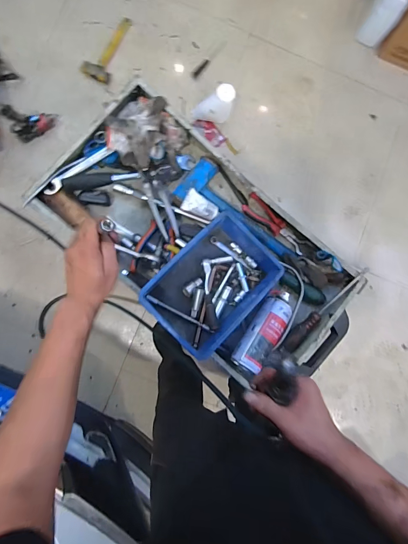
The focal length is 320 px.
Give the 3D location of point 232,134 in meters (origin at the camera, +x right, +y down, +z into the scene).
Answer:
(0.128, -0.626, 1.471)

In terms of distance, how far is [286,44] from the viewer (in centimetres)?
156.1

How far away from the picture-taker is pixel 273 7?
5.050 ft

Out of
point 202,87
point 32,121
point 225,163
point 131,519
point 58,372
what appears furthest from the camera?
point 202,87

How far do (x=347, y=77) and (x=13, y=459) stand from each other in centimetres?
190.6

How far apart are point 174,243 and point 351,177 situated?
1128mm

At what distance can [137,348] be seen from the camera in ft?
4.54

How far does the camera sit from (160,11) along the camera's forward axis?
4.872 ft

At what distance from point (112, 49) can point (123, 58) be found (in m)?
0.05

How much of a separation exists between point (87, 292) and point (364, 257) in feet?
4.62

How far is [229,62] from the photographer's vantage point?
1493mm

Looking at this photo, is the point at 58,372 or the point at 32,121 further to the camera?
the point at 32,121

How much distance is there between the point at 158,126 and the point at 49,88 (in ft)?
3.60

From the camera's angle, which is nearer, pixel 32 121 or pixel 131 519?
pixel 131 519

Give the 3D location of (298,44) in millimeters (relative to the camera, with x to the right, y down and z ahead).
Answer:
(460, -1105, 1571)

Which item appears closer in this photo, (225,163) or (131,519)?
(225,163)

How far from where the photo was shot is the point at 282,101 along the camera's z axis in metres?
1.51

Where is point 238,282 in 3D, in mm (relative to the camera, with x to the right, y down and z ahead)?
(74, 22, 690)

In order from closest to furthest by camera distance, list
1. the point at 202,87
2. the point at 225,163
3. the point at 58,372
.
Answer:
the point at 58,372
the point at 225,163
the point at 202,87

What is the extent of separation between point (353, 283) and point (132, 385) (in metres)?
1.03

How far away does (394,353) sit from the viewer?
148.7 cm

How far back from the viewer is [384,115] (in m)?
1.50

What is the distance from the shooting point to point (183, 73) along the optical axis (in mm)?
1415
